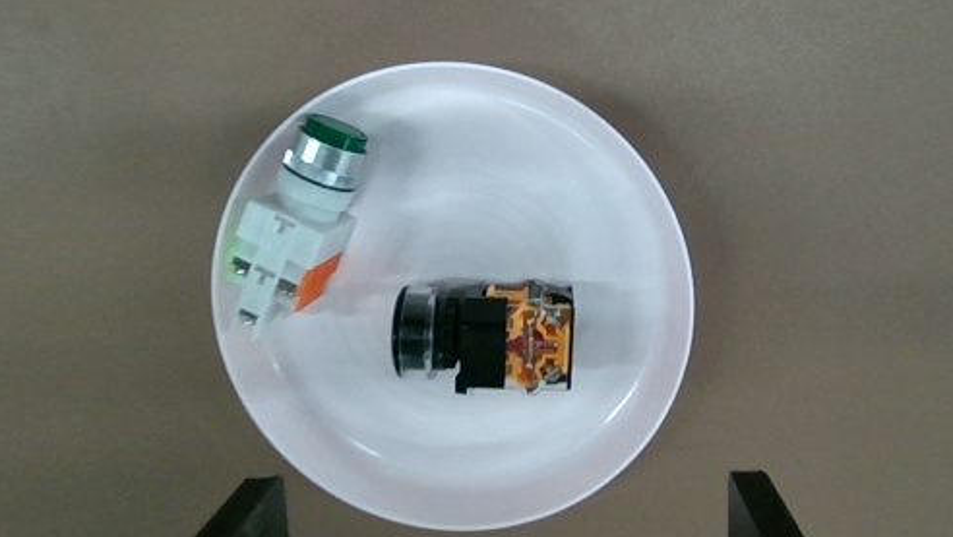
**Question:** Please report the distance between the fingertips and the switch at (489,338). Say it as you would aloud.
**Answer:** Eleven centimetres

